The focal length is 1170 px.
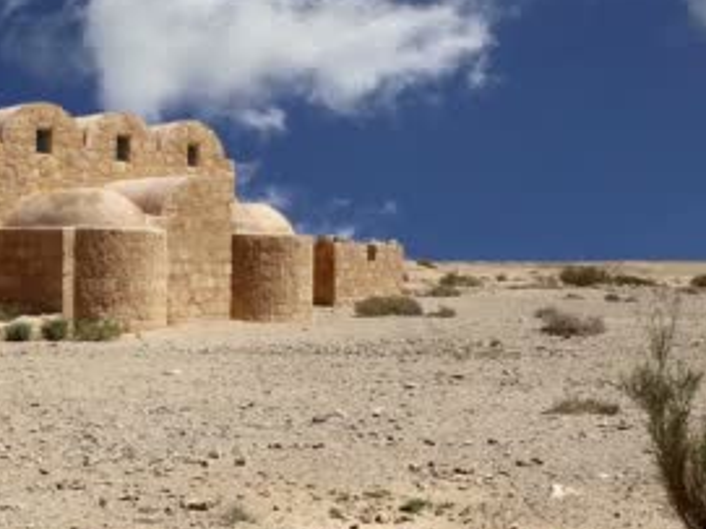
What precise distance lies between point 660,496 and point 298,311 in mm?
14238

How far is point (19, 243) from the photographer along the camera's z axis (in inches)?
695

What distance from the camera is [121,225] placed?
698 inches

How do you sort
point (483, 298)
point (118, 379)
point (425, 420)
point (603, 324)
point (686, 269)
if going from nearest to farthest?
1. point (425, 420)
2. point (118, 379)
3. point (603, 324)
4. point (483, 298)
5. point (686, 269)

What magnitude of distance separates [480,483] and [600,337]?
10340 millimetres

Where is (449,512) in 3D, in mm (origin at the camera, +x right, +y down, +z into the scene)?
(495, 1296, 6281)

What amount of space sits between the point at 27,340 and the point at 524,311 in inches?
487

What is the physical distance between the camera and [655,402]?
5.33m

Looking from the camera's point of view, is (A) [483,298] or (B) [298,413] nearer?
(B) [298,413]

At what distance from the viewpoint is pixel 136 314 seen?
17.5m

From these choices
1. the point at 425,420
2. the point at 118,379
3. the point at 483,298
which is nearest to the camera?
the point at 425,420

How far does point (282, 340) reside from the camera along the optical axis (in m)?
16.1

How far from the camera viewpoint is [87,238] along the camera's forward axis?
56.3ft

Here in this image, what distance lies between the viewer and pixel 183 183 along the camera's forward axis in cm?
1911

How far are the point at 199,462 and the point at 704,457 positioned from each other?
3300mm

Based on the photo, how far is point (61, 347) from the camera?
13.8 metres

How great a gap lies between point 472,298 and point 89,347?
1782 cm

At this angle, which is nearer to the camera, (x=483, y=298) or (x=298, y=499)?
(x=298, y=499)

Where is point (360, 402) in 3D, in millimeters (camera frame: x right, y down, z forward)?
(56, 1126, 9675)

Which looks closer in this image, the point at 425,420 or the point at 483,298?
the point at 425,420

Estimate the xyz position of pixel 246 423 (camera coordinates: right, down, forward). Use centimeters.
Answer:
(-78, 116, 851)

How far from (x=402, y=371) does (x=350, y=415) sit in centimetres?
303

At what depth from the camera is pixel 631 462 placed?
25.1 feet
